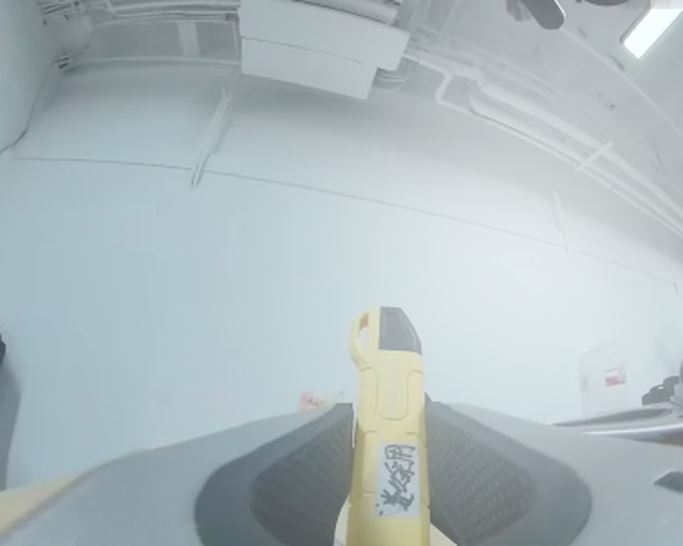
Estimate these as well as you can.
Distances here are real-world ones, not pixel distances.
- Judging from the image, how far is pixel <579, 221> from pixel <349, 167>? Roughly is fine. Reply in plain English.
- Pixel <579, 221> and pixel <349, 167> sit about 2.1 m from each other.
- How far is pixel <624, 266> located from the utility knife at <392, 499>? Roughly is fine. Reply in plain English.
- The real-world distance between pixel <624, 266> and the utility knife at <392, 499> is approximately 3.1 m.
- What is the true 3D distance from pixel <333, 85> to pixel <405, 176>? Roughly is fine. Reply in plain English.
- As the crow flies, pixel <333, 85> to pixel <405, 176> is 0.8 m.
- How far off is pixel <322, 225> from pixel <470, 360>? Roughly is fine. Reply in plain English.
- The real-world distance between pixel <470, 360> and pixel <322, 225> is approximately 1.1 m.
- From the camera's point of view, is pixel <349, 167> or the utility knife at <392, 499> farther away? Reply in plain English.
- Given the utility knife at <392, 499> and pixel <349, 167>, the farther one from the lens is pixel <349, 167>.
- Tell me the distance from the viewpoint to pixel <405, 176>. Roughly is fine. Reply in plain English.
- The image puts pixel <405, 176> at a depth of 1.7 m.
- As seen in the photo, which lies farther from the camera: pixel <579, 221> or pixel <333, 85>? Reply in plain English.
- Between pixel <579, 221> and pixel <333, 85>, the more distant from the lens is pixel <579, 221>.
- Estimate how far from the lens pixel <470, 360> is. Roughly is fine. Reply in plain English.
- The camera's distance to pixel <470, 360> comes out to 1.3 m.
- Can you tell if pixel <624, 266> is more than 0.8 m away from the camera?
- Yes
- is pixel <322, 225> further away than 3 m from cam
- No
